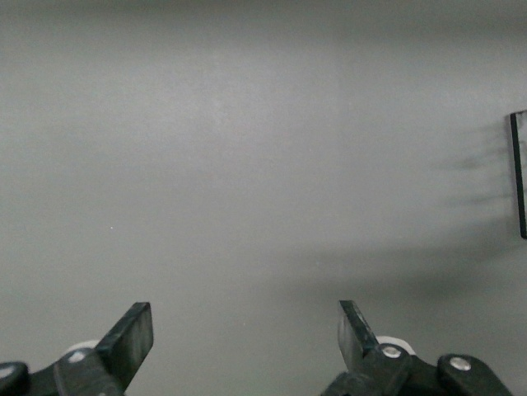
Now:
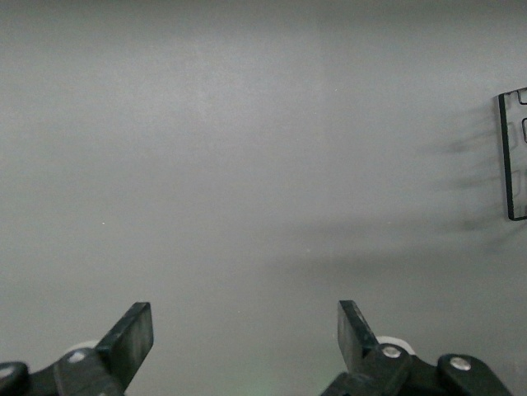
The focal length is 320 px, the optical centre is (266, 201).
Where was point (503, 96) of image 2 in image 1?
[515, 115]
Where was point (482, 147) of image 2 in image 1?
[493, 164]
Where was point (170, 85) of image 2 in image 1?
[187, 93]
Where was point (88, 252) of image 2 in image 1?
[94, 257]
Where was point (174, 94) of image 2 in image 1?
[190, 102]
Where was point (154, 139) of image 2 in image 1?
[167, 145]
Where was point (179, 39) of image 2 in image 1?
[197, 48]
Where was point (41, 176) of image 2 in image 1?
[52, 178]
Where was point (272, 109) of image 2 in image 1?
[287, 120]
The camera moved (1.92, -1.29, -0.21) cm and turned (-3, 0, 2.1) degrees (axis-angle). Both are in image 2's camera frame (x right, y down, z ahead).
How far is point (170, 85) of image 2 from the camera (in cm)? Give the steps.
Same point in image 1: (187, 93)
Lens distortion: small
Corrected for the turn = (187, 93) rotated by (3, 0, -2.1) degrees = (181, 77)
Shift in x = 181 - 170 = 11 px
Pixels from centre = 181 - 266 = -85 px
Depth = (focal length · move right - pixels from centre · move ahead) / shift = (320 · 1.92 - (-85) · (-0.21)) / 11 = (614.4 - 17.85) / 11 = 596.55 / 11 = 54.2 cm
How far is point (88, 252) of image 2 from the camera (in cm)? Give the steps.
Same point in image 1: (94, 257)
Lens distortion: small
Corrected for the turn = (94, 257) rotated by (3, 0, -2.1) degrees = (97, 246)
Shift in x = 97 - 88 = 9 px, too small to triangulate
Estimated depth ≈ 60.9 cm
